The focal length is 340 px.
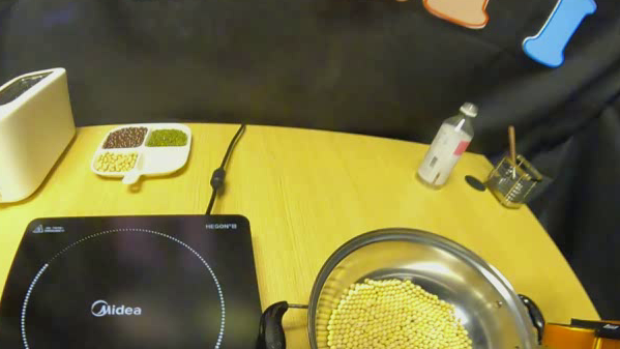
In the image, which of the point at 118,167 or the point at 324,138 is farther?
the point at 324,138

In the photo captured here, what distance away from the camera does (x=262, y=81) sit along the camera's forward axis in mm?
567

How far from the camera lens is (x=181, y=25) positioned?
0.472m

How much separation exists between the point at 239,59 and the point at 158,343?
1.621ft

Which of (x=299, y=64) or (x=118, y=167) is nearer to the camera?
(x=118, y=167)

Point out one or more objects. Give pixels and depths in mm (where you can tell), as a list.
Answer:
- white toaster (11, 134)
- yellow table (317, 181): 522 mm
- near-cooktop handle (275, 342): 224 mm
- pot (424, 330): 307 mm
- induction cooktop (130, 336): 208 mm
- small bottle (446, 144): 535 mm

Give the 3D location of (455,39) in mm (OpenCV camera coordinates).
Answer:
(260, -302, 532)

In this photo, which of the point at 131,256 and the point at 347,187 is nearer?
the point at 131,256

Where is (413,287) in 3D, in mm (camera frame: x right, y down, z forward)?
(122, 145, 349)

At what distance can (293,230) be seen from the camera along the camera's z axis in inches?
16.52

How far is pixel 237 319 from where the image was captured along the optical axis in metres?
0.249

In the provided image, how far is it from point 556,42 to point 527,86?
15.4 centimetres

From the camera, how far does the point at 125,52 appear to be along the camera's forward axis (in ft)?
1.583

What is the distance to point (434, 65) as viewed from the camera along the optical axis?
573 mm

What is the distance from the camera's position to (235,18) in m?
0.480

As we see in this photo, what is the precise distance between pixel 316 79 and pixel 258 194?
0.266 metres

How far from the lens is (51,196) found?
1.224 ft

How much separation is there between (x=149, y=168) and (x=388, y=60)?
444mm
